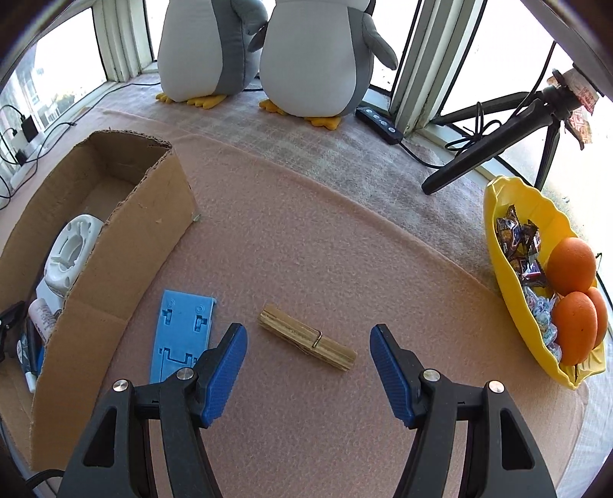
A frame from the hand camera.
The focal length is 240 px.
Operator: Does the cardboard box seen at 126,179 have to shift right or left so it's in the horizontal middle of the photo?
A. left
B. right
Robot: B
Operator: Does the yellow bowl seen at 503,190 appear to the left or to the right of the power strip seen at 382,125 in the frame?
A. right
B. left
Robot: A
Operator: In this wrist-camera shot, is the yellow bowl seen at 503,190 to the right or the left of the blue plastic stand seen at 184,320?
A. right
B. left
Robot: A
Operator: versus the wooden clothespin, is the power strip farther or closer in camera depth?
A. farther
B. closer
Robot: A
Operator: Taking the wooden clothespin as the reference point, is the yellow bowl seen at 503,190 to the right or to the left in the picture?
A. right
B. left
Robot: A
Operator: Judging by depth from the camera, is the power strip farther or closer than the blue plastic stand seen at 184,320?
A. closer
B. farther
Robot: B
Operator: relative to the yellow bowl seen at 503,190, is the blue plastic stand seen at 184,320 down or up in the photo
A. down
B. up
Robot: A
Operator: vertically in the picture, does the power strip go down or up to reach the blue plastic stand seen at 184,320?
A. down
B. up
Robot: A
